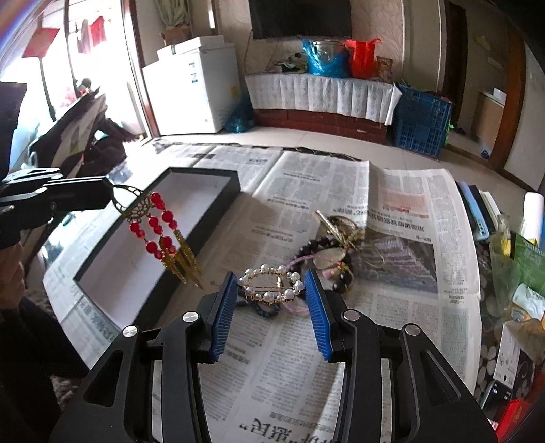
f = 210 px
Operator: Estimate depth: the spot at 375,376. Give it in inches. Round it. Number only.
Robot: 2
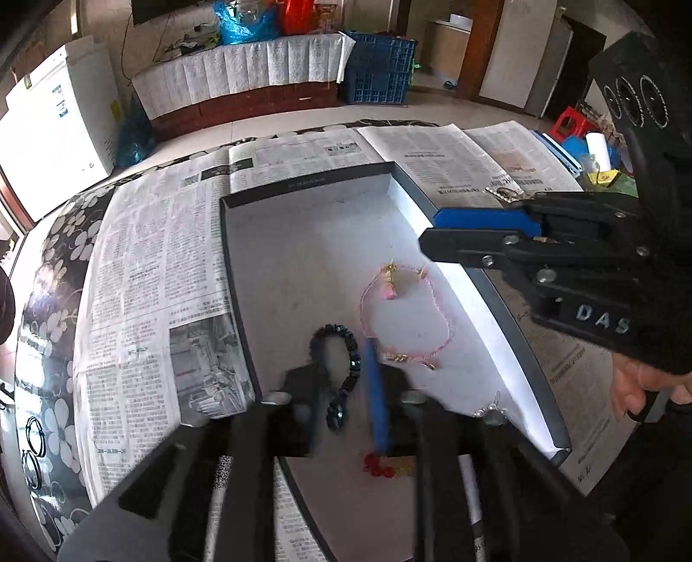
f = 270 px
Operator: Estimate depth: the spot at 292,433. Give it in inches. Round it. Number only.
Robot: 3
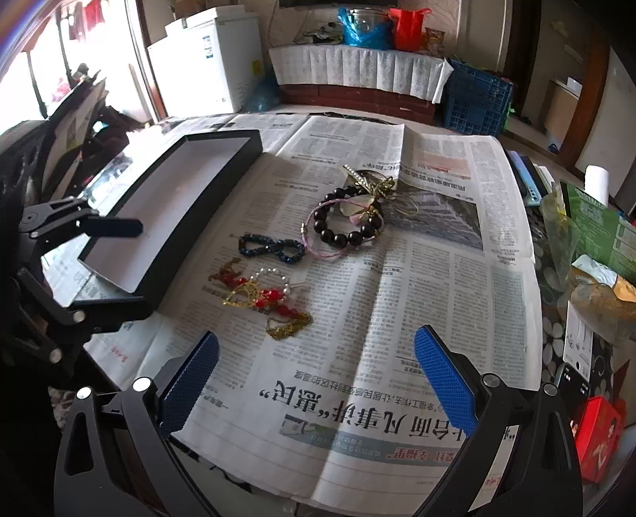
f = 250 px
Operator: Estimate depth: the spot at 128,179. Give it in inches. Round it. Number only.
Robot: 15
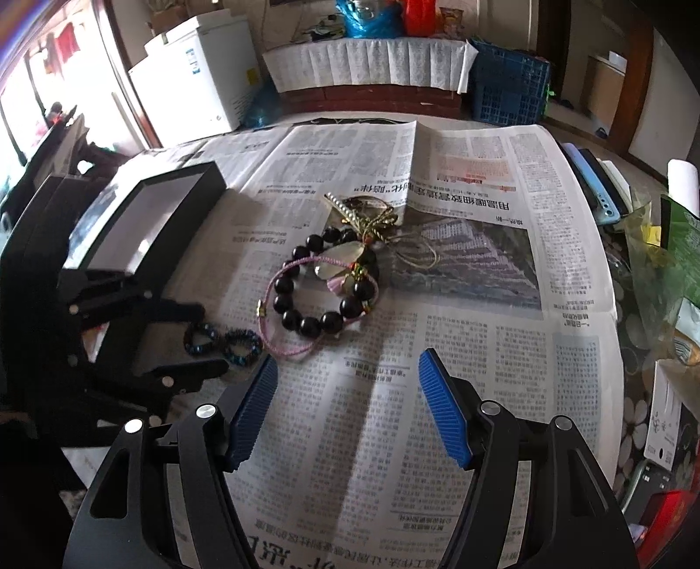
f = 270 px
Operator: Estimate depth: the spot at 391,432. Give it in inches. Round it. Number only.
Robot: 5
